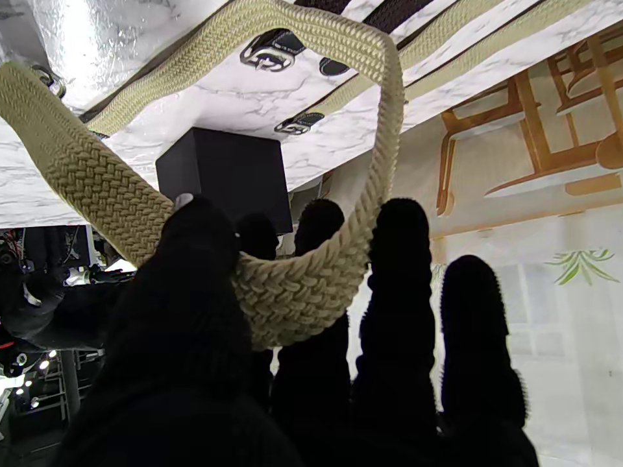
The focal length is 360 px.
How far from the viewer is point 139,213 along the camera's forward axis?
5.35 inches

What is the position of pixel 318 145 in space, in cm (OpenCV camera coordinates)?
(1.1, -14.9, 61.3)

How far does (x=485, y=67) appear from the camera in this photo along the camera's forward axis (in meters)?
0.428

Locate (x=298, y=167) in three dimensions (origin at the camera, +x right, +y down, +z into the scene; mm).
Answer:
(-27, -133, 721)

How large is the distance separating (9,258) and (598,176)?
0.703 m

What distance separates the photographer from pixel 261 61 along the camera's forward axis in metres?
0.341

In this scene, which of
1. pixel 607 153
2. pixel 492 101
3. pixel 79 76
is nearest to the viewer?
pixel 79 76

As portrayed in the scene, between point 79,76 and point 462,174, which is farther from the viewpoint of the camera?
point 462,174

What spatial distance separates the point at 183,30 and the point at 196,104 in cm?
12.5

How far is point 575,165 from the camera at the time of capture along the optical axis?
527 millimetres

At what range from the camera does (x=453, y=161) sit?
665mm

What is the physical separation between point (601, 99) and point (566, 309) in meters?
0.304

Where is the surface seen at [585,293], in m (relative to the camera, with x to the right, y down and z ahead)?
(0.391, 0.086, 0.504)

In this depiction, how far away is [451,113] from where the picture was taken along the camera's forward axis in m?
0.671

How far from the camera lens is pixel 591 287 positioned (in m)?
0.501

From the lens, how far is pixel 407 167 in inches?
28.93

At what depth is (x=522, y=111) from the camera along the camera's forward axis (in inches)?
22.92

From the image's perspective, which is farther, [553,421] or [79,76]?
[553,421]

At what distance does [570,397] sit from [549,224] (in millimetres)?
256

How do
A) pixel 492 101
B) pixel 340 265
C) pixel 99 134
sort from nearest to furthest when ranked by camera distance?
pixel 340 265, pixel 99 134, pixel 492 101

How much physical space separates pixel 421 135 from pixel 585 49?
272mm

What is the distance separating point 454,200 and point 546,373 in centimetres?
31.5

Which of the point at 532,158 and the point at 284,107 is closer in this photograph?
the point at 284,107
